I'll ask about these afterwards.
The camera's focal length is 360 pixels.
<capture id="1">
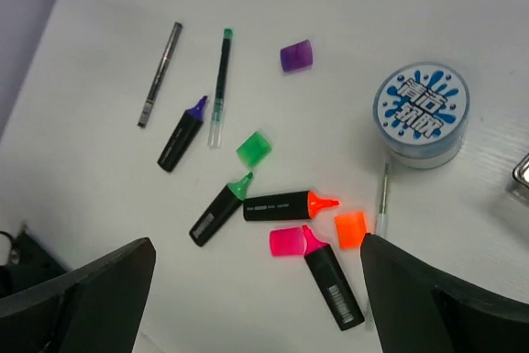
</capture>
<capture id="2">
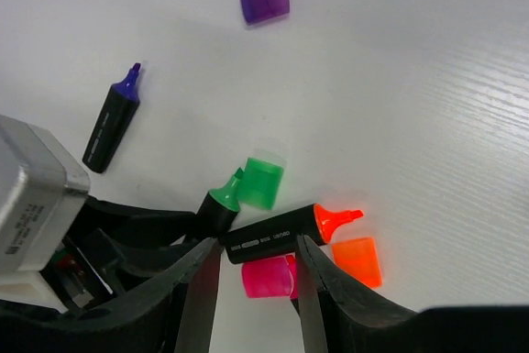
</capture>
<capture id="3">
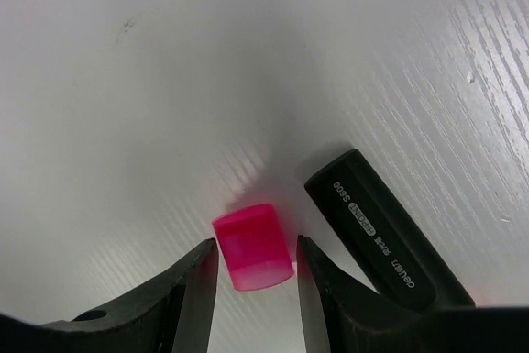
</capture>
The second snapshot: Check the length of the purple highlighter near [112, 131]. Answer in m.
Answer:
0.099 m
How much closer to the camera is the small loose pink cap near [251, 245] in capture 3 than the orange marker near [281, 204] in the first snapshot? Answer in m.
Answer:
0.208 m
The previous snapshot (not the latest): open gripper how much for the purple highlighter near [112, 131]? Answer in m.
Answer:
0.024 m
